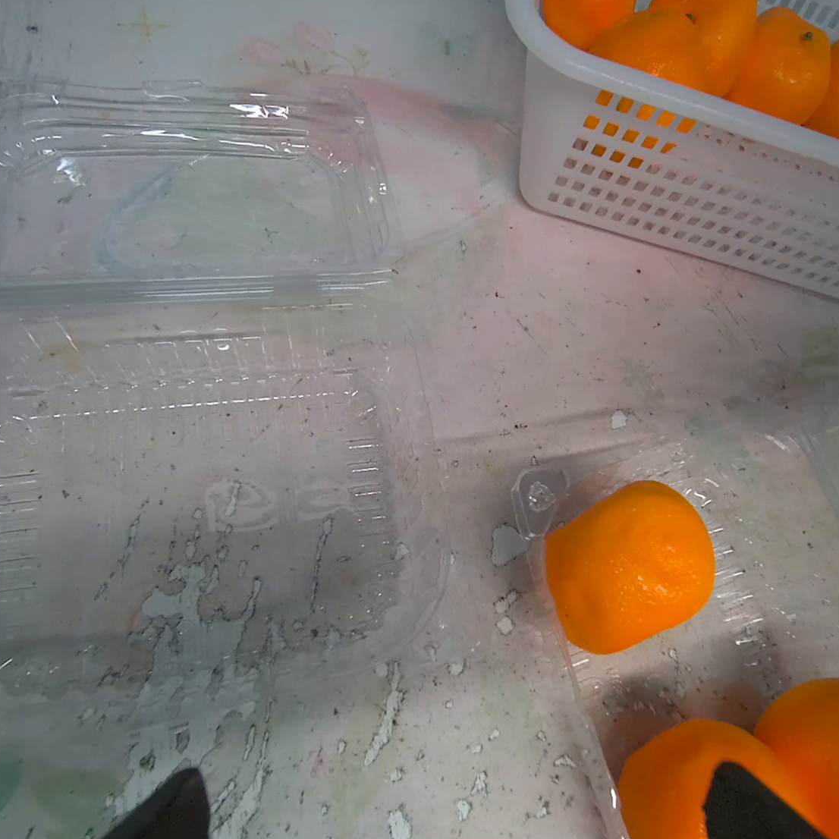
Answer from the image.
As the crow flies, the white basket @ (x=653, y=161) to the orange @ (x=628, y=559) is 21 centimetres.
The real width of the orange @ (x=628, y=559) is roughly 7 centimetres.
